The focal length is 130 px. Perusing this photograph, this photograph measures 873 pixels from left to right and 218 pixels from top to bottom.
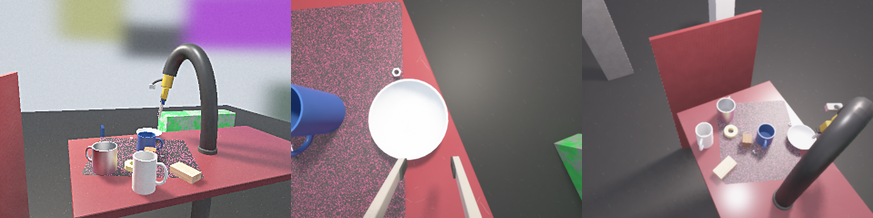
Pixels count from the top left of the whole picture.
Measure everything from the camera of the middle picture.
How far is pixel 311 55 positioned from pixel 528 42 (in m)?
1.329

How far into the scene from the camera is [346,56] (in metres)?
0.277

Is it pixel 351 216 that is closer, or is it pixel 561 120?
pixel 351 216

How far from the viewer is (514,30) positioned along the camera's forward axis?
106.6 centimetres

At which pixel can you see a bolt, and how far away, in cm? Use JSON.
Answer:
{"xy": [292, 149], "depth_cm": 25.9}

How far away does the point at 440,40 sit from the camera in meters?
1.094

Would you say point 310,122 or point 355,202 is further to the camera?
point 355,202

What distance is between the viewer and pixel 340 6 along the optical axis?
0.289 m

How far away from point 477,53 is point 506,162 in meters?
0.869

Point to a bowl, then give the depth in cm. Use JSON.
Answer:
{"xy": [408, 119], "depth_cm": 25.4}

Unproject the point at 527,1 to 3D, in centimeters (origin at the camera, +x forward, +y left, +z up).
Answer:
(108.1, -74.7, 88.5)

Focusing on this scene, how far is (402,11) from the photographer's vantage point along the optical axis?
280mm

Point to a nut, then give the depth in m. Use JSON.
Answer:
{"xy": [394, 72], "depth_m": 0.264}

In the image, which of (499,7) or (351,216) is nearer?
(351,216)

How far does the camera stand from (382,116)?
24.5 cm

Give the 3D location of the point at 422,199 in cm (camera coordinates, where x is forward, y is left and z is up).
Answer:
(24.4, 2.6, -16.7)

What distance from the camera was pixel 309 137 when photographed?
0.243 meters

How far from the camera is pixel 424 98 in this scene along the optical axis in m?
0.250

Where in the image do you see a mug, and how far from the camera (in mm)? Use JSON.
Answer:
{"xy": [314, 114], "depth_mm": 203}

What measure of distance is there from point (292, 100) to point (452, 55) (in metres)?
1.015

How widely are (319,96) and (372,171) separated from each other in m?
0.161
